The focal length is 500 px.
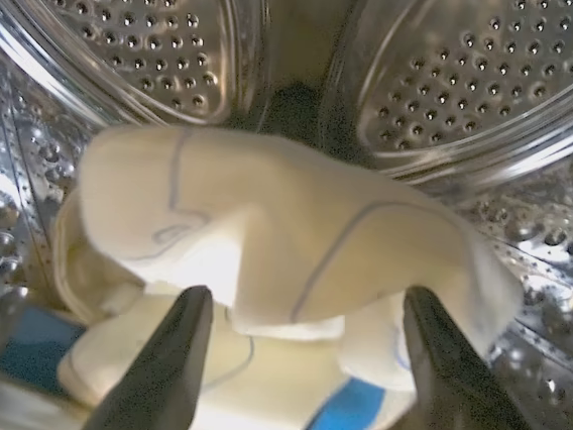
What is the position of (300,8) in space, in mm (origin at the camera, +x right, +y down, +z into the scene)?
(9, -128, 311)

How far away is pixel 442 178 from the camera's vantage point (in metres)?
0.334

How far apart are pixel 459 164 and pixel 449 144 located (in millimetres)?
15

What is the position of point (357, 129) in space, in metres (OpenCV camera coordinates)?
(0.051, -0.060, 0.351)

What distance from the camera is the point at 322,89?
34.6 cm

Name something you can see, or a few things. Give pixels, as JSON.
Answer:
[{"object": "clothes", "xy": [273, 213]}]

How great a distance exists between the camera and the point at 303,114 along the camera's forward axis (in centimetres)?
35.8

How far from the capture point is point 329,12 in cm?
31.1

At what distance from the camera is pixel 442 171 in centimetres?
33.6

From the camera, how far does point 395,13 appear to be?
12.11 inches

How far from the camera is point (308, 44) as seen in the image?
32.7 centimetres

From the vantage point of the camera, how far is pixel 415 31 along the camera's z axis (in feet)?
1.025
